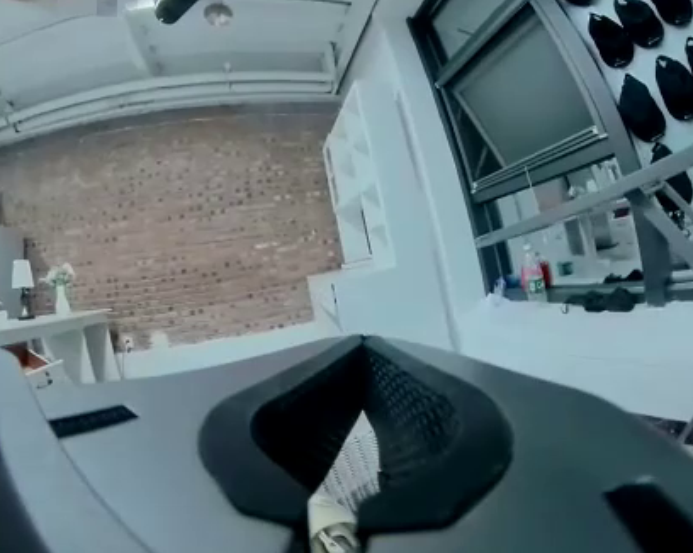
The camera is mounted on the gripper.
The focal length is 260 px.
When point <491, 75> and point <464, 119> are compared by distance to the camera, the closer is point <491, 75>.
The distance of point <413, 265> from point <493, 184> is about 66 centimeters.
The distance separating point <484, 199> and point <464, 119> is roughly 59 centimeters.
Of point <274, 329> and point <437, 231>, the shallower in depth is point <437, 231>.
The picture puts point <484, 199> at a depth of 136 centimeters.
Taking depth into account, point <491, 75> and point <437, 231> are 105 centimeters apart.
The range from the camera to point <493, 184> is 126 centimeters.
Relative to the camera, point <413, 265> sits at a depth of 139 centimeters.
